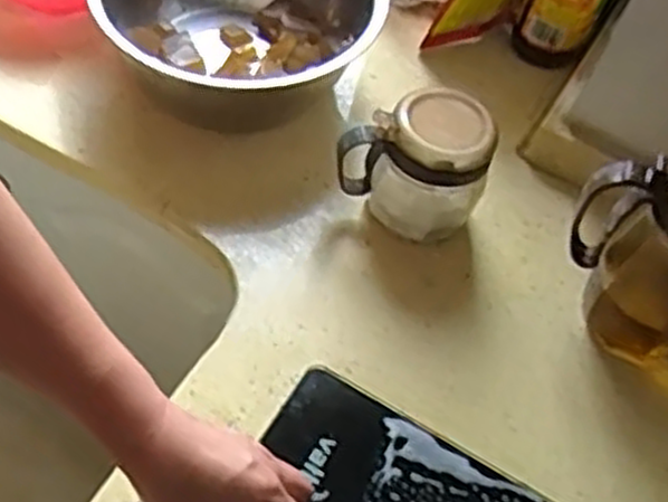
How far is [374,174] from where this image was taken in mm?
660

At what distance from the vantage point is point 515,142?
77.6cm

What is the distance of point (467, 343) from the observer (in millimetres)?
648

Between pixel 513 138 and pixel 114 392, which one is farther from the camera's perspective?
pixel 513 138

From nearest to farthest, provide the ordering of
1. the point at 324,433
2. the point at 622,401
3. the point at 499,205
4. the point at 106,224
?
the point at 324,433 < the point at 622,401 < the point at 499,205 < the point at 106,224

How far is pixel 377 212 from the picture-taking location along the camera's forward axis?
2.244 ft

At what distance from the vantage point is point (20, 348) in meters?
0.42

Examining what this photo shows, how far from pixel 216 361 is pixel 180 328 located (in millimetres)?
223

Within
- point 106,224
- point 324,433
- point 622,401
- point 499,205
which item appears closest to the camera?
point 324,433

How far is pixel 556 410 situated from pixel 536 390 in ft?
0.06

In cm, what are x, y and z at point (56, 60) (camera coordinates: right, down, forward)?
(-25.8, -17.8, 77.3)

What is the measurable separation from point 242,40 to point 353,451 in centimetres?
40.4

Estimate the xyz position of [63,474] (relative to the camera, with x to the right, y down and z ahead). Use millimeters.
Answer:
(-417, 346, 1278)

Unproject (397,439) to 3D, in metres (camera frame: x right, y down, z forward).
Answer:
(0.040, 0.125, 0.583)

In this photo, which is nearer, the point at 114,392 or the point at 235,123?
the point at 114,392

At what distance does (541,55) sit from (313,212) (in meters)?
0.28

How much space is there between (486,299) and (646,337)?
4.33 inches

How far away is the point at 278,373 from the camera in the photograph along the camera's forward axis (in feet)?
1.99

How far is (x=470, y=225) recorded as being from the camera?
711 millimetres

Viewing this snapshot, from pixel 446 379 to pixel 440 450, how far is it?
0.193 feet

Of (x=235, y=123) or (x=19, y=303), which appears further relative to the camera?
(x=235, y=123)

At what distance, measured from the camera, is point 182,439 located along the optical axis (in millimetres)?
460

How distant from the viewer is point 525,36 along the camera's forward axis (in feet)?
2.66
